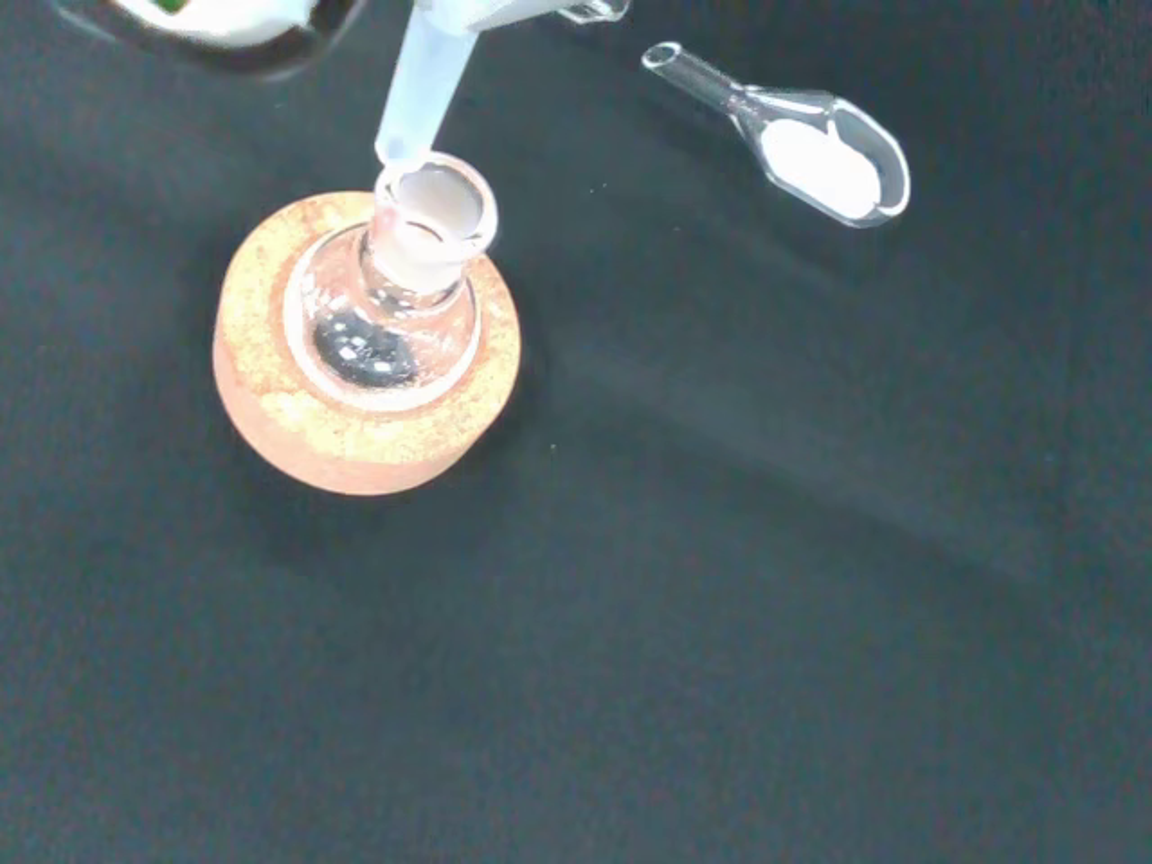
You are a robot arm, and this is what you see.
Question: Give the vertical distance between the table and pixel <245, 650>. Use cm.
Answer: 0 cm.

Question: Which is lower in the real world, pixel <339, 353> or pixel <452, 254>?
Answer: Pixel <339, 353>.

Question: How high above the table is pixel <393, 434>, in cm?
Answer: 3 cm.

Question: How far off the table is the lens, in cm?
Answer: 30 cm.

